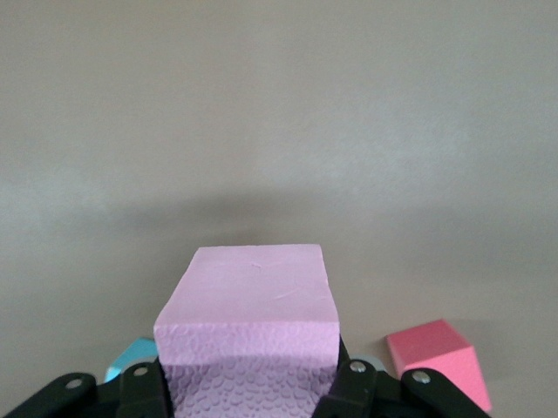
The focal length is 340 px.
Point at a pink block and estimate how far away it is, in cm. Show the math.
Position in the image: (247, 330)
Endpoints: (154, 331), (338, 331)
Span in pixels = 338 − 154 = 184 px
Actual span ≈ 6.0 cm
Depth = focal length × actual span / span in pixels = 340 × 6.0 / 184 = 11.1 cm
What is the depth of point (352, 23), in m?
0.324
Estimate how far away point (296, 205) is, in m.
0.341
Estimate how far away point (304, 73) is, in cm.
33.1
